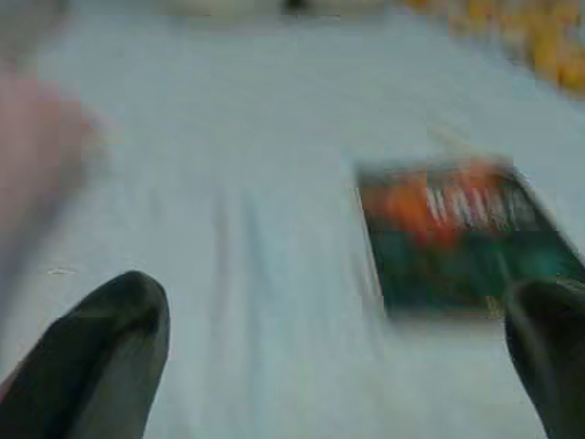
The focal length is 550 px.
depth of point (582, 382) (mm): 76
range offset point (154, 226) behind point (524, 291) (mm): 348
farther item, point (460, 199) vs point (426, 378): point (460, 199)
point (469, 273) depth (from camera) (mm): 386
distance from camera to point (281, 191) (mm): 501
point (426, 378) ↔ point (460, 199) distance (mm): 201
